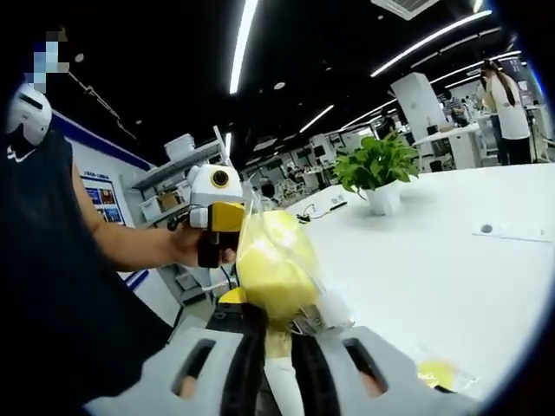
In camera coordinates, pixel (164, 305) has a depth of 172 cm.
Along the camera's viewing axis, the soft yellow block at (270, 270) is 8 cm out.
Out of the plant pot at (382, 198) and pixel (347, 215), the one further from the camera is pixel (347, 215).
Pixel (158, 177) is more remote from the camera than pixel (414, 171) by 163 cm.
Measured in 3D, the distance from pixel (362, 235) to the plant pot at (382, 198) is 17 cm.
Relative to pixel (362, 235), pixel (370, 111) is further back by 411 cm.
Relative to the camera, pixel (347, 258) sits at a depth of 54 cm.
